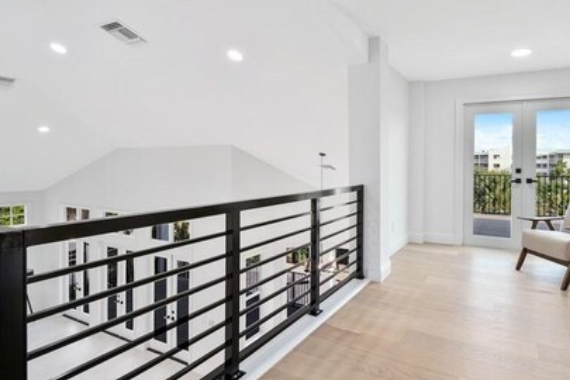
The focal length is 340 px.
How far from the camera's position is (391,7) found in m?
2.37

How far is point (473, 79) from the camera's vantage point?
4018 millimetres

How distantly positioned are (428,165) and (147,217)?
3913 mm

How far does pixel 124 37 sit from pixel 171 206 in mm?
3585

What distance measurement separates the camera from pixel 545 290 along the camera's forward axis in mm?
2702

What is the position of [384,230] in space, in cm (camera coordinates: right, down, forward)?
(98, 38, 322)

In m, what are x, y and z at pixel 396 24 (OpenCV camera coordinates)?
(0.93, -1.38, 2.64)

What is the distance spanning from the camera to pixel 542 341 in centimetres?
198

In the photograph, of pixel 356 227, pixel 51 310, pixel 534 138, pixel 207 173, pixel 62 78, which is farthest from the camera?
pixel 207 173

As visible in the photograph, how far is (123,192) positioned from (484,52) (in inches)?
269

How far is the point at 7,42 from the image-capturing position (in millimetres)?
4469

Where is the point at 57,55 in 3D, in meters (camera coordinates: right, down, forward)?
(-2.59, -1.61, 4.52)

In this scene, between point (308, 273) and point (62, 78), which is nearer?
point (308, 273)

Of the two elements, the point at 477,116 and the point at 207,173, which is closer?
the point at 477,116

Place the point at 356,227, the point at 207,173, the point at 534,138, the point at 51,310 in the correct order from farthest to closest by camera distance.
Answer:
1. the point at 207,173
2. the point at 534,138
3. the point at 356,227
4. the point at 51,310

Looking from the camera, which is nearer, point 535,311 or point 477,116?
point 535,311

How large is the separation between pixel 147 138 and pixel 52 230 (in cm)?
568

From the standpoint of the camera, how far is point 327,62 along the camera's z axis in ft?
10.5

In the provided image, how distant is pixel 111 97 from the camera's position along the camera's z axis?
209 inches

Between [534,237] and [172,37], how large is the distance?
158 inches

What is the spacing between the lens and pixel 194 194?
20.7ft

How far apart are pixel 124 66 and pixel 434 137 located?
3917 millimetres

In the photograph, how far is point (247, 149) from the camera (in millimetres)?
5737
